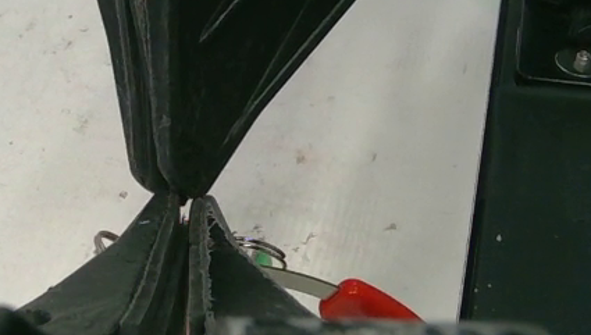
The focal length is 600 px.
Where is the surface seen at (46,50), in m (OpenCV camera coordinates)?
(-0.202, -0.095, 0.462)

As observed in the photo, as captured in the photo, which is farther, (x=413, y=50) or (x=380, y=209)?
(x=413, y=50)

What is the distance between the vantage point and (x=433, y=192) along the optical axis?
34.1 centimetres

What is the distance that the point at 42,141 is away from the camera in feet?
1.281

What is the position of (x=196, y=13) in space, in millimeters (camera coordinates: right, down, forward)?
(-23, -35, 135)

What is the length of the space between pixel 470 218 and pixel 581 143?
0.269 feet

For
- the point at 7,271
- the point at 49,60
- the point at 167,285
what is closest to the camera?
the point at 167,285

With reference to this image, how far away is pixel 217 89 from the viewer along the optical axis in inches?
5.59

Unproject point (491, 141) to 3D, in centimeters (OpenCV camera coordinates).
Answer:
(11.0, -1.6, 36.4)

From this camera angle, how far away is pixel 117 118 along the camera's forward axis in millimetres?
401

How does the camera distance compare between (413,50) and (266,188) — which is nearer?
(266,188)

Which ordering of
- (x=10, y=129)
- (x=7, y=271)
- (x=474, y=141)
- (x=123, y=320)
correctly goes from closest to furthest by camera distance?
(x=123, y=320)
(x=7, y=271)
(x=474, y=141)
(x=10, y=129)

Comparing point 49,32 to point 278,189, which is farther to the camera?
point 49,32

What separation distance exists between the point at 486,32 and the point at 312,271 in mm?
223

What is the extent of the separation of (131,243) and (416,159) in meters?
0.274

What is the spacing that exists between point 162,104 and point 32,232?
0.248m

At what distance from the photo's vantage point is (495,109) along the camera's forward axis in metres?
0.380

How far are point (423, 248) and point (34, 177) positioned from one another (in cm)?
24.0

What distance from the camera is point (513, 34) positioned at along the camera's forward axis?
0.424m

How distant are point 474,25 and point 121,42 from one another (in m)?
0.344

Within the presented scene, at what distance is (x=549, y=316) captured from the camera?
0.291 m

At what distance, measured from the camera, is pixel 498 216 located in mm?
329

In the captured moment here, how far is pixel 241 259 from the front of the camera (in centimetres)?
9.9
